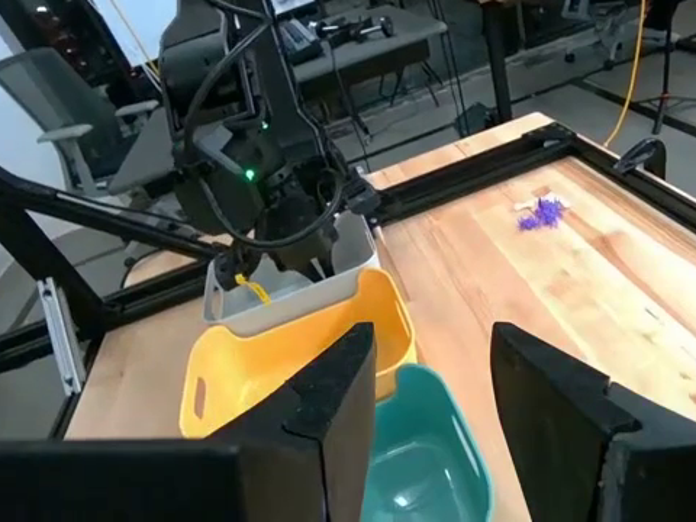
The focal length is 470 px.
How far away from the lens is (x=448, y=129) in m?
2.908

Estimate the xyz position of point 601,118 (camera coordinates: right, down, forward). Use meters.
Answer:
(1.385, -0.784, 2.430)

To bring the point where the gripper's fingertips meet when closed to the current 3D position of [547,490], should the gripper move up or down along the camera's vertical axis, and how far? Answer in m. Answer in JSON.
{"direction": "down", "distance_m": 0.019}

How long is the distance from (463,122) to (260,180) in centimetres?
256.5

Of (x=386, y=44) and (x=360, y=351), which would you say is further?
(x=386, y=44)

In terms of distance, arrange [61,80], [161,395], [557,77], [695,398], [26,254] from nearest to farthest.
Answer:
[695,398] < [161,395] < [26,254] < [61,80] < [557,77]

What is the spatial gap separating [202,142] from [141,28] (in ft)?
9.528

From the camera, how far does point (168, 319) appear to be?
675 mm

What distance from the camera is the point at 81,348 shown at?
686 mm

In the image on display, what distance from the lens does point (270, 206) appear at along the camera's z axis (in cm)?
44.3

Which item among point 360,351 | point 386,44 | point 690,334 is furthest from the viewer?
point 386,44

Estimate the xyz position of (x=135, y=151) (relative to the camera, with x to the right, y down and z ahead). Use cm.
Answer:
(-51.6, -26.8, 120.1)

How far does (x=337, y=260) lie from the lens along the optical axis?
0.612 meters

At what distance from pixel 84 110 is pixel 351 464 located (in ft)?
9.996

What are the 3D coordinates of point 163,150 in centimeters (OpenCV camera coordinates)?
(-42.6, -25.8, 113.6)

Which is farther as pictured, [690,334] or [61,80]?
[61,80]

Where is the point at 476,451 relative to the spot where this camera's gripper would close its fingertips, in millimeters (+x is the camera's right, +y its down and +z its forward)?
(59, 101, 180)

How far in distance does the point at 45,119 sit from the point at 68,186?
345 mm

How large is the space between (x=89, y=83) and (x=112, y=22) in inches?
17.96

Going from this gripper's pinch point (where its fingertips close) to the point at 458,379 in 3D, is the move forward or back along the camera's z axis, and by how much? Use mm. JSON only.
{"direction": "forward", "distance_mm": 321}

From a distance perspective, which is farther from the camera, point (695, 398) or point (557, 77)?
point (557, 77)

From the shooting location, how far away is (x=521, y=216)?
58.7 cm

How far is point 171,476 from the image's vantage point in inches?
1.41

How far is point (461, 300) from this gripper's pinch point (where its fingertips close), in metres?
0.414

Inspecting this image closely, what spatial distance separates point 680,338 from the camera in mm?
376

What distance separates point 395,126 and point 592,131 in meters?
1.312

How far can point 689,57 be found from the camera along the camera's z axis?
267.4 cm
